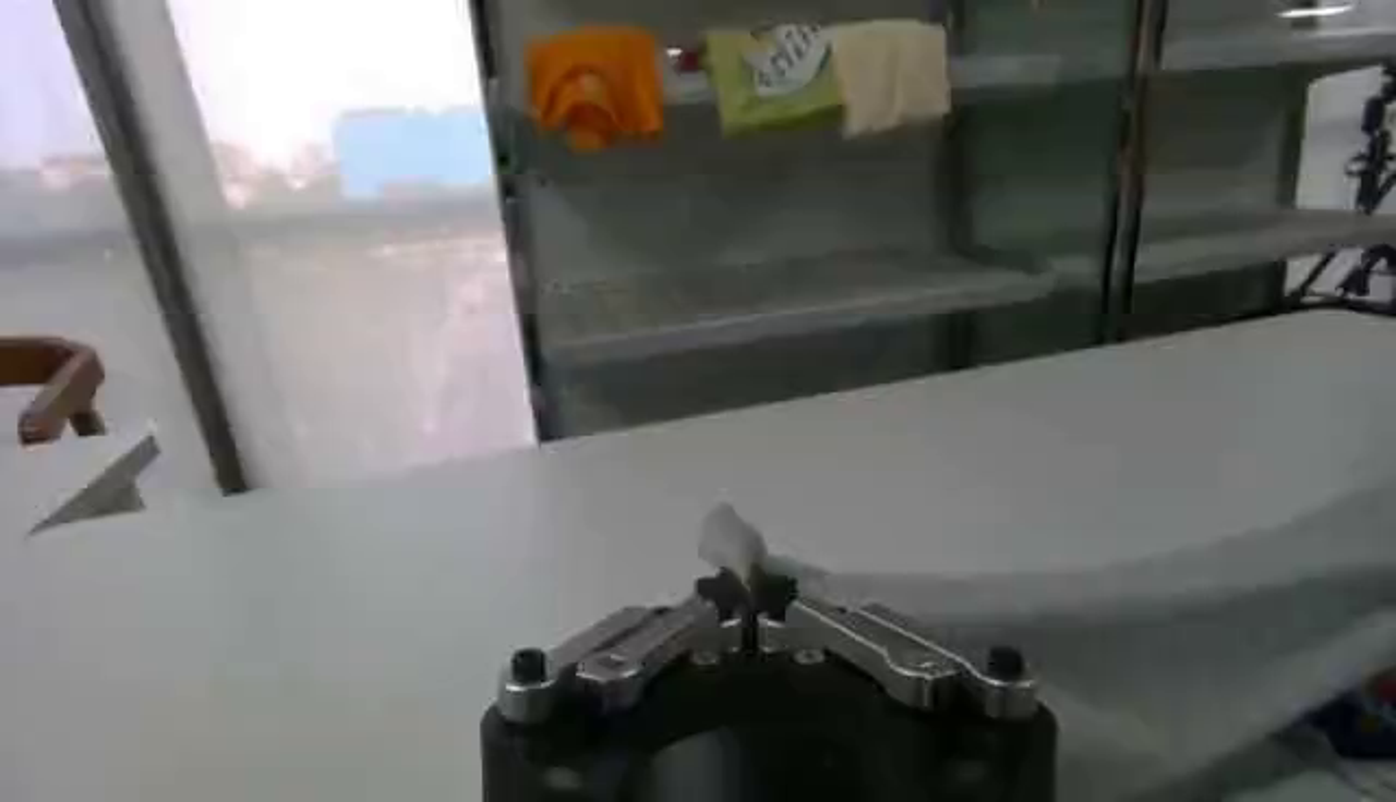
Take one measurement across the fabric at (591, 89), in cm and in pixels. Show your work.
Physical size ≈ 18.0 cm
Endpoints: (530, 93), (661, 85)
Apparent size = sqrt((661 - 530)^2 + (93 - 85)^2) = 131 px
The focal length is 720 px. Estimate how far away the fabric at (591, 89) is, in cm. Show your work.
Depth = focal length * physical size / apparent size = 720 * 18.0 / 131 = 98.9 cm
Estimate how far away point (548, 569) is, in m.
0.397
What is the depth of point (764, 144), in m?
1.439
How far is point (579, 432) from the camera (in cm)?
149.2
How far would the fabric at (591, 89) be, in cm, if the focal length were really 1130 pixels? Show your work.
Depth = focal length * physical size / apparent size = 1130 * 18.0 / 131 = 155.3 cm
